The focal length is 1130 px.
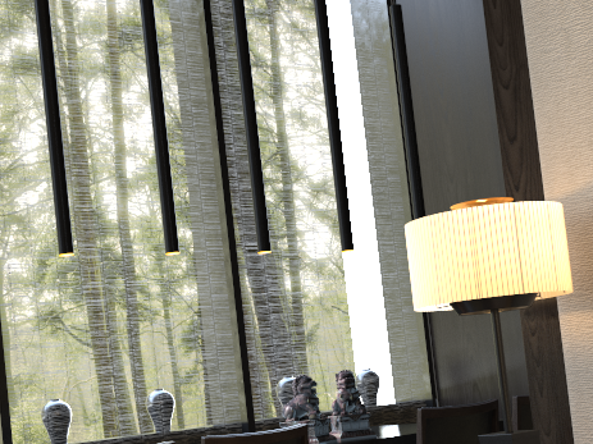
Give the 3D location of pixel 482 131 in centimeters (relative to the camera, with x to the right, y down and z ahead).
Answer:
(113, -54, 707)

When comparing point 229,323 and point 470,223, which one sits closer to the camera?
point 470,223

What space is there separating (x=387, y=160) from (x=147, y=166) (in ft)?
6.09

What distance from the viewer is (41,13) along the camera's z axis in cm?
460

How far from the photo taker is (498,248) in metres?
2.58

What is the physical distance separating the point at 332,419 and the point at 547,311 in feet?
7.13

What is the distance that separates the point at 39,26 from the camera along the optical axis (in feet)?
15.1

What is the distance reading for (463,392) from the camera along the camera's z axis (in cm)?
714

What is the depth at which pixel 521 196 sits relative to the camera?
3015 mm

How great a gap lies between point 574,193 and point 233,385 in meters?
3.81

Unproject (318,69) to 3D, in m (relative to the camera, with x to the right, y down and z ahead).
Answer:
(0.46, -3.30, 25.31)

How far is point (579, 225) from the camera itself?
289cm

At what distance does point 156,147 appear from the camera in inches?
191

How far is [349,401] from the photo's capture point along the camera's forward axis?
493cm

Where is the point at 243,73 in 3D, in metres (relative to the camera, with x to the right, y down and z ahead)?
(-0.24, -0.67, 5.22)

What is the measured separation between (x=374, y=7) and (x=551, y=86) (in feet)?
16.1

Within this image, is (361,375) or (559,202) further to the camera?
(361,375)

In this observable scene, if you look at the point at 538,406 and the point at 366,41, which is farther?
the point at 366,41

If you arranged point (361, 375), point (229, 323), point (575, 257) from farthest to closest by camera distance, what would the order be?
point (361, 375), point (229, 323), point (575, 257)

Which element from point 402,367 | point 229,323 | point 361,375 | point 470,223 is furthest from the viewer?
point 402,367

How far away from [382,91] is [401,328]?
1556mm

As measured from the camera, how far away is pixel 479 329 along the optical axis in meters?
7.05

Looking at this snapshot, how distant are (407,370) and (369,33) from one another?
7.45 feet
